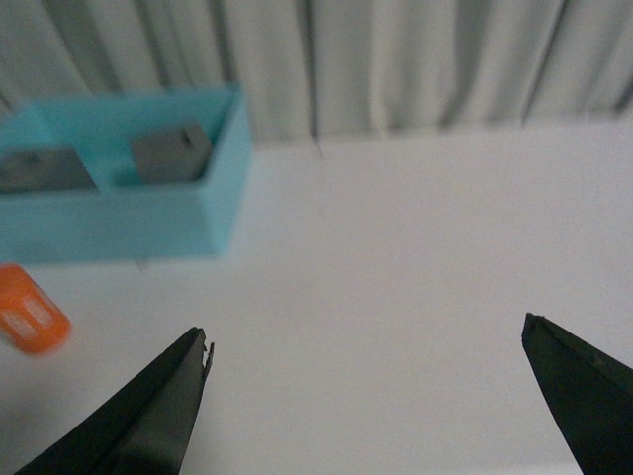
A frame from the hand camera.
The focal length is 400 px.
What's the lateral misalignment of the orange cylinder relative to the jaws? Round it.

0.26 m left.

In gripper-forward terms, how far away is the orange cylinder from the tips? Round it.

Around 0.19 m.

